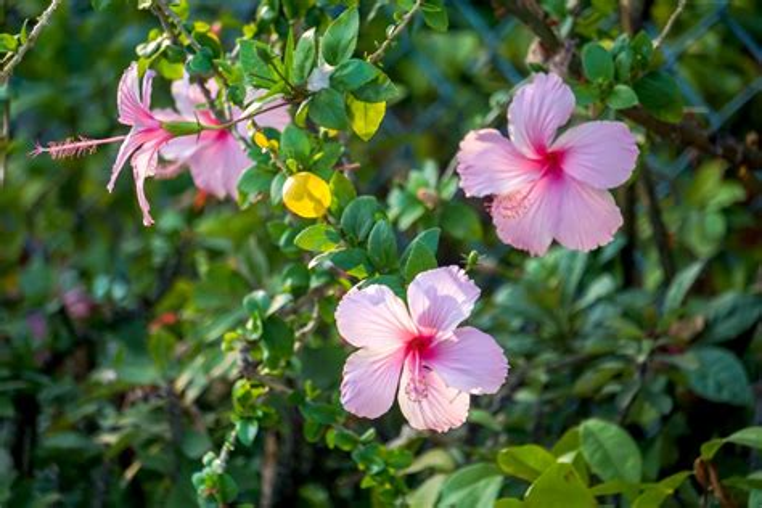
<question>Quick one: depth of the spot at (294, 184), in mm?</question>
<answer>From the lens, the spot at (294, 184) is about 1438 mm away.</answer>
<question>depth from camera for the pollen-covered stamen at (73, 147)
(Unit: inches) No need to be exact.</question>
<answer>From the lens, the pollen-covered stamen at (73, 147) is about 57 in away.</answer>
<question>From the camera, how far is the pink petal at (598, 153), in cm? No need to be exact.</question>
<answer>The distance from the camera to the pink petal at (598, 153) is 146 cm.</answer>
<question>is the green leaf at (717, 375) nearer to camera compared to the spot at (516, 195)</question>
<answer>Nope</answer>
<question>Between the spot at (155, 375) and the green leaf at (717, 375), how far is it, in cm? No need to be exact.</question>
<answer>distance from the green leaf at (717, 375) to the spot at (155, 375) is roughly 49 cm</answer>
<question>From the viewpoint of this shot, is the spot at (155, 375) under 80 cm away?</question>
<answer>Nope</answer>
